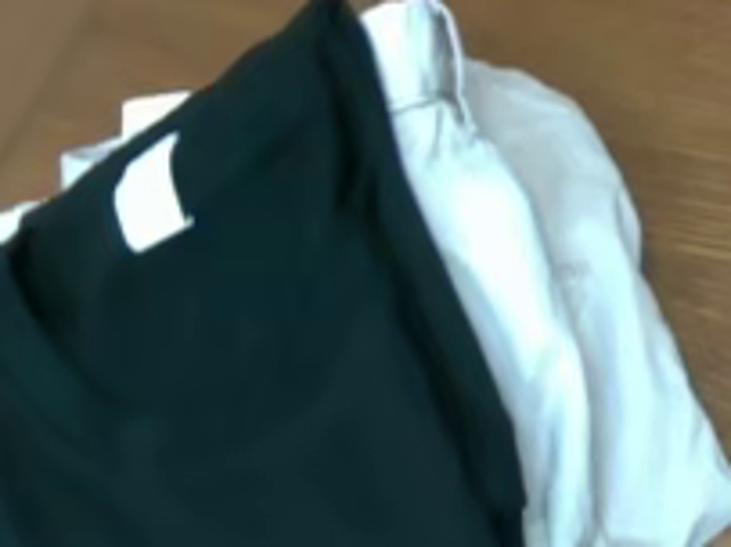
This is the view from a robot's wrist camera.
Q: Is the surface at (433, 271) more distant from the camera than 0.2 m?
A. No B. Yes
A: B
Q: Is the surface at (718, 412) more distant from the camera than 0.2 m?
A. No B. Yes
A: B
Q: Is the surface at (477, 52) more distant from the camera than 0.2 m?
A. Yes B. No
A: A
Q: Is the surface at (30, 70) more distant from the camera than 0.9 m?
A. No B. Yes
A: A
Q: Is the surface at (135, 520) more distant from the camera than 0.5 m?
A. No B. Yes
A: A
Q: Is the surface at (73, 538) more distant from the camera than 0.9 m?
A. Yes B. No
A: B
